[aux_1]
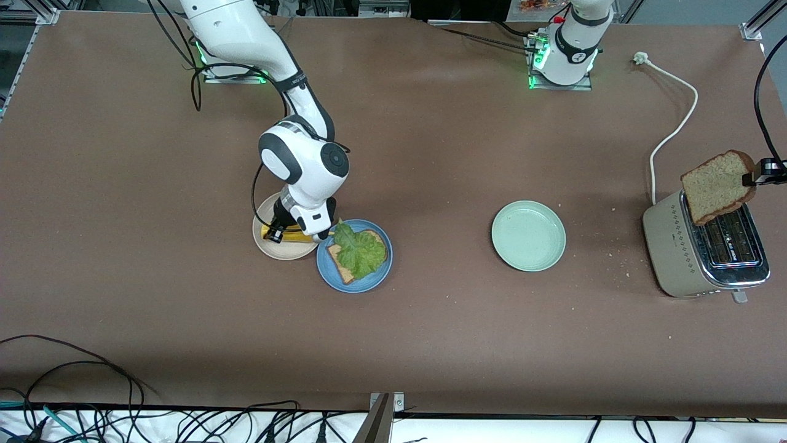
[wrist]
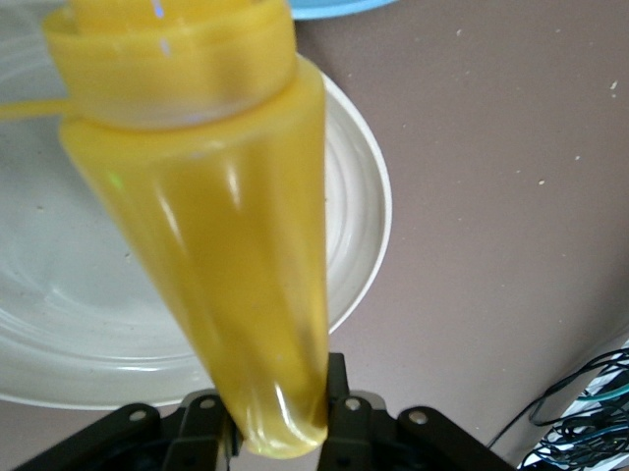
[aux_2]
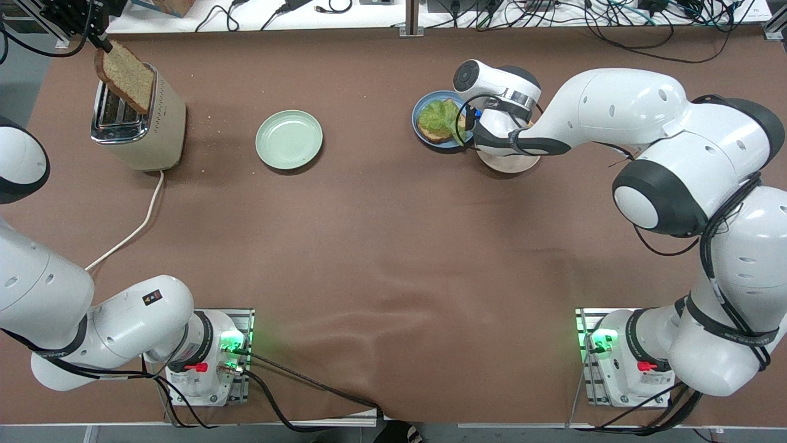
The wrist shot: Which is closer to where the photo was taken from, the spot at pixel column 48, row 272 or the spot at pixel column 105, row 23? The spot at pixel column 105, row 23.
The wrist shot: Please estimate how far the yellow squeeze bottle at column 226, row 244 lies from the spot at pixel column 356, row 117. Roughly 7.3 cm.
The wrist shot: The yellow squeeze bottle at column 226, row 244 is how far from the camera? Roughly 9.1 cm.
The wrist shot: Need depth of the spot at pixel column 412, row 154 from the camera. Roughly 18.7 cm.
